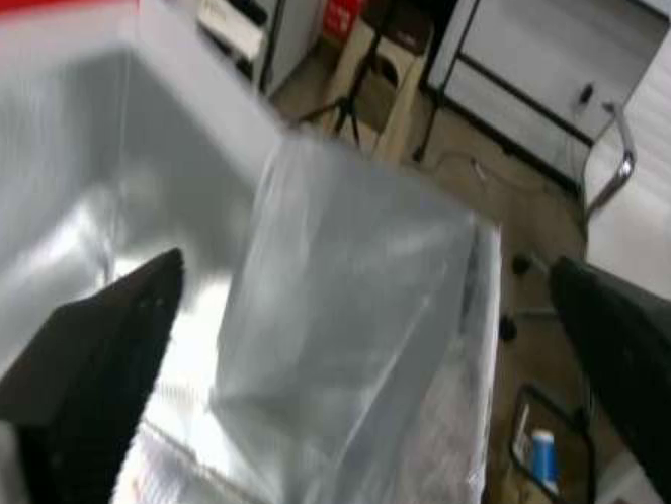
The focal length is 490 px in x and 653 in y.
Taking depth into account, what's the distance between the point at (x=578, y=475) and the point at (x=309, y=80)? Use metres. 1.64
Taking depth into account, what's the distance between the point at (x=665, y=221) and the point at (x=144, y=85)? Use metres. 2.03
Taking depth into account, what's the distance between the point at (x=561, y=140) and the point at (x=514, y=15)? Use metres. 0.55
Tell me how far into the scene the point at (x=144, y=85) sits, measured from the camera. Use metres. 0.26
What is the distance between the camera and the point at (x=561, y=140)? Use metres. 2.61
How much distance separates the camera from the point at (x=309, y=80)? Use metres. 2.33
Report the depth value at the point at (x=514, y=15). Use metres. 2.45
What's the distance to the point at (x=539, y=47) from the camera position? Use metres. 2.48
